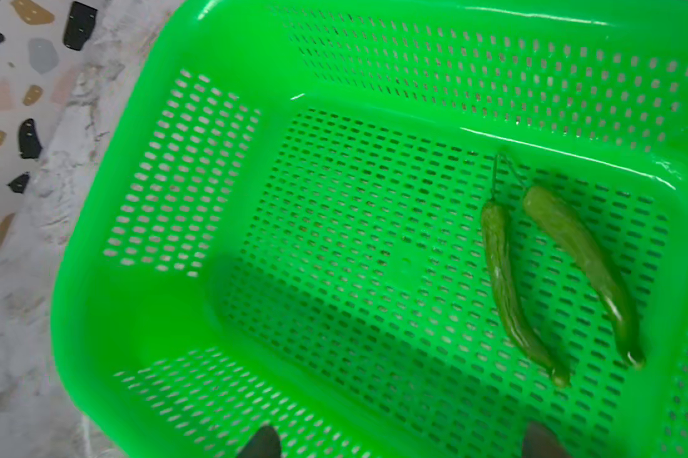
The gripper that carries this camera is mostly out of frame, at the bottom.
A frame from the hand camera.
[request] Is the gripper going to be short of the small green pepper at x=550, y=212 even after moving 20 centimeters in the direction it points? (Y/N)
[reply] N
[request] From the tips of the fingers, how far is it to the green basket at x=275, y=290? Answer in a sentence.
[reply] The straight-line distance between the gripper tips and the green basket is 24.1 centimeters.
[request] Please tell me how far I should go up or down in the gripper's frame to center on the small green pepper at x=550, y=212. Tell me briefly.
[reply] You'd move 2.4 centimeters down.
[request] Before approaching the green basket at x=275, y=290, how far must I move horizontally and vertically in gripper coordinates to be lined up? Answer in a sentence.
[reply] It's 9.8 centimeters left and 10.5 centimeters down in the gripper's frame.
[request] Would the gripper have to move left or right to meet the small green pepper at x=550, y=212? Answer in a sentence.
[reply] Relative to the end effector, the small green pepper at x=550, y=212 falls on the right.
